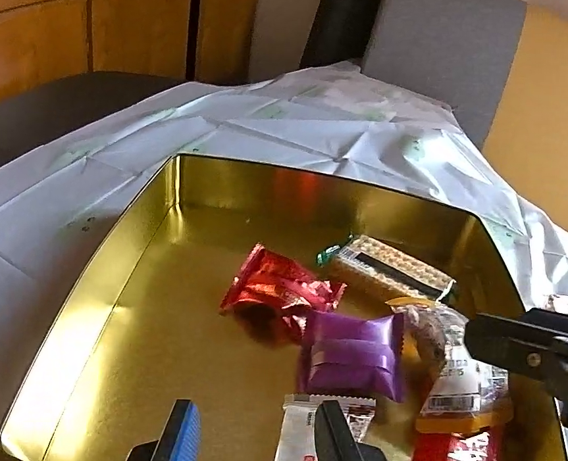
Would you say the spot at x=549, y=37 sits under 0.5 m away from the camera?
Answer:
No.
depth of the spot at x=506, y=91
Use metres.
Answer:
In this image, the depth of the spot at x=506, y=91 is roughly 0.885 m.
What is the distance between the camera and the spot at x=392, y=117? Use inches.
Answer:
From the lens, the spot at x=392, y=117 is about 26.3 in away.
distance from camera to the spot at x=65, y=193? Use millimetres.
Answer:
Along the camera's viewing axis, the spot at x=65, y=193 is 358 mm out.
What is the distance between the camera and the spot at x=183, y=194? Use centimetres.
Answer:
The z-distance from the camera to the spot at x=183, y=194 is 35.2 cm.
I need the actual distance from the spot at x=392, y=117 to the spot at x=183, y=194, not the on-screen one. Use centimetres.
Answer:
The real-world distance between the spot at x=392, y=117 and the spot at x=183, y=194 is approximately 45.0 cm.
